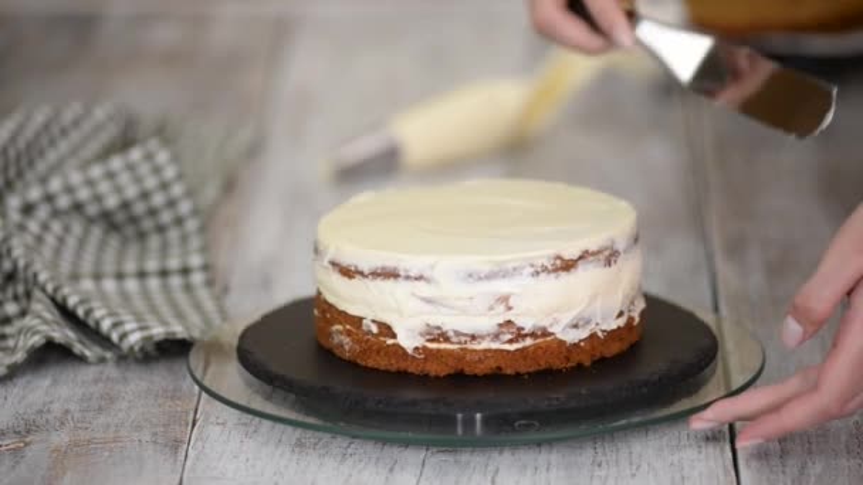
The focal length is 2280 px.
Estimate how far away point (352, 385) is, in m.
1.196
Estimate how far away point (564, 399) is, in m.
1.162
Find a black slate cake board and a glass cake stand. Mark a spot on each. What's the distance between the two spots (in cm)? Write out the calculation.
Black slate cake board: pixel (569, 390), depth ≈ 117.5 cm
Glass cake stand: pixel (466, 424), depth ≈ 115.8 cm
Difference in the image plane ≈ 5.6 cm
Depth difference = 117.5 - 115.8 = 1.7 cm
Straight-line distance = √(difference in the image plane² + depth difference²) = √(5.6² + 1.7²) = 5.9 cm
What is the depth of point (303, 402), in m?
1.209
